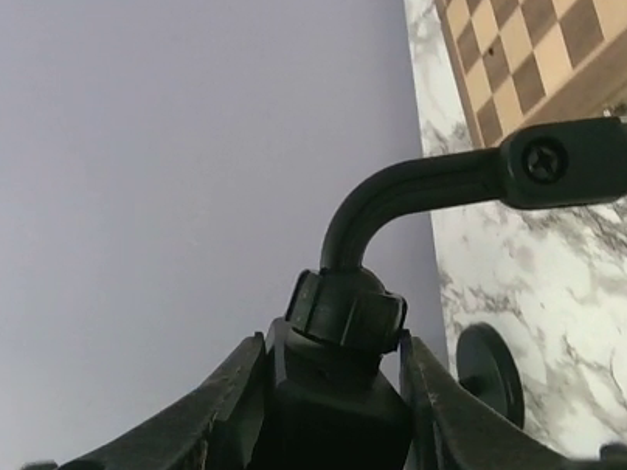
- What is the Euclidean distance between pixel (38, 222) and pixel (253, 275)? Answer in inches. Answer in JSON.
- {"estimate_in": 8.8}
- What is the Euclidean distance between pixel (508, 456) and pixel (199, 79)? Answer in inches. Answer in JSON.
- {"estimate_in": 24.5}
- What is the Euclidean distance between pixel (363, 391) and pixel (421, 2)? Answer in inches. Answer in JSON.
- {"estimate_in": 21.1}
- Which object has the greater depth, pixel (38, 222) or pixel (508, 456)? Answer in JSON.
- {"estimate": "pixel (38, 222)"}
